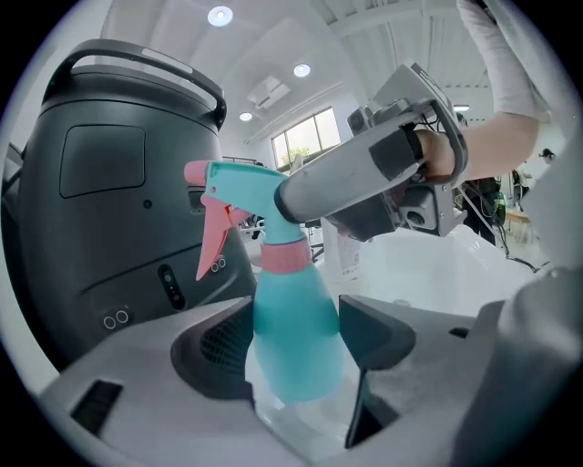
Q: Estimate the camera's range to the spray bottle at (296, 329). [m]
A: 0.07 m
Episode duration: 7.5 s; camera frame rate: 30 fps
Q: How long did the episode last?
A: The episode lasted 7.5 s.
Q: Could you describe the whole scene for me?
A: A teal spray bottle with pink parts stands upright between the dark jaws of a gripper, in a bright room with a white ceiling and round lights. A large dark machine-like body with a handle on top is on the left, and on the right a person's arm reaches in to hold a second grey device. A window and some cluttered equipment can be seen in the background.
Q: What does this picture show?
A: A fisheye view shows a teal and pink spray bottle between gripper jaws, with a large dark machine on the left and a hand holding a grey device on the right.
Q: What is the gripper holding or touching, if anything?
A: A teal spray bottle
